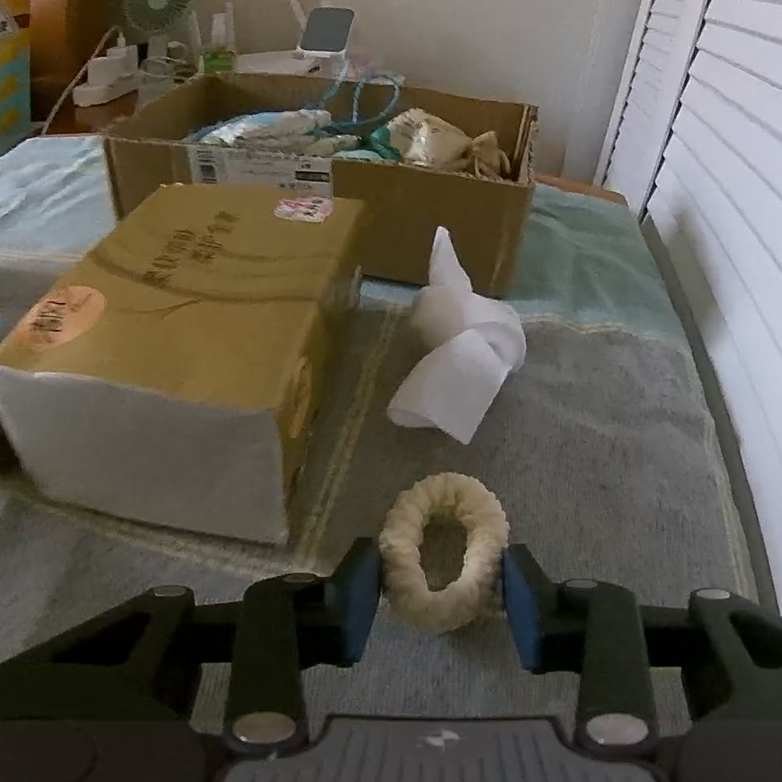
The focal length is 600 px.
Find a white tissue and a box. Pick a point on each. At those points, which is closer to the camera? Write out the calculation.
White tissue: pixel (473, 335), depth ≈ 20.1 cm
Box: pixel (162, 386), depth ≈ 13.9 cm
Comparison: 13.9 < 20.1
Closer: box
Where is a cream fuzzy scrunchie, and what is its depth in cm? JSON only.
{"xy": [451, 495], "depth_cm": 15.5}
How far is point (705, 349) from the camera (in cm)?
31.2
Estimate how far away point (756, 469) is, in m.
0.235
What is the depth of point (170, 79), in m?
0.692
